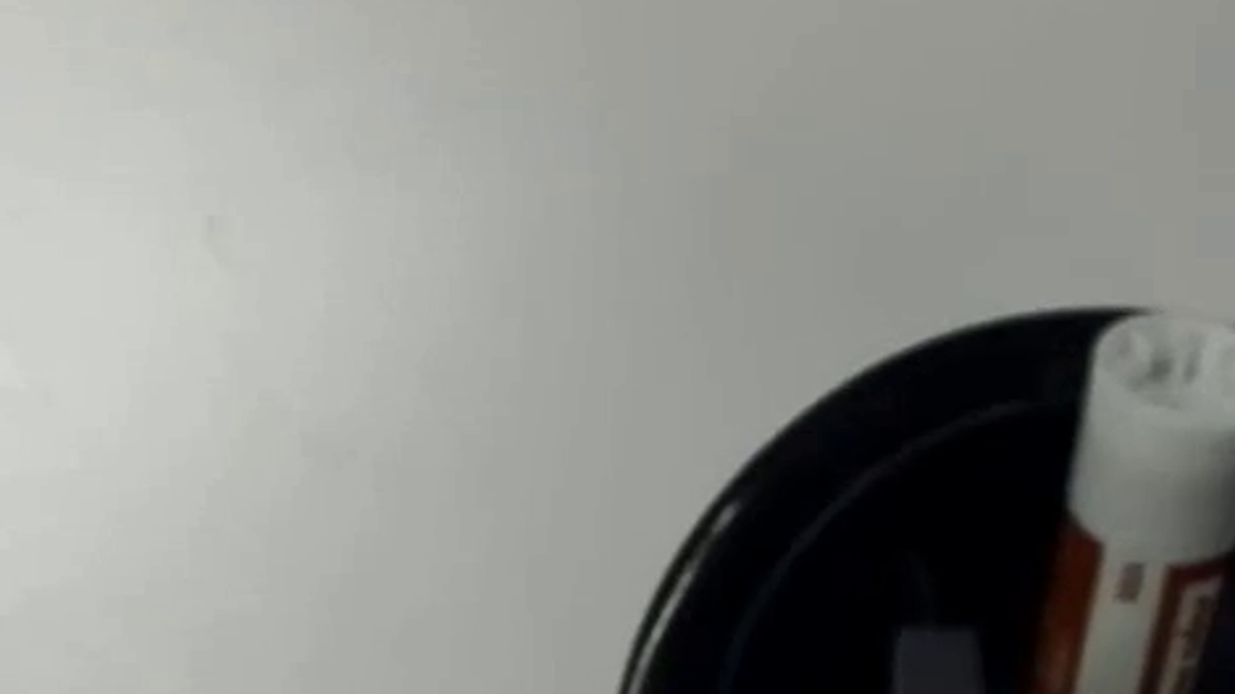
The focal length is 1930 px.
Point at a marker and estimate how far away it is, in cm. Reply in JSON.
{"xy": [1120, 663], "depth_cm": 19.7}
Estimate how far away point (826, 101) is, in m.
0.285
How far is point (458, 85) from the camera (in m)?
0.280
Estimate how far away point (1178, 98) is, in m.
0.289
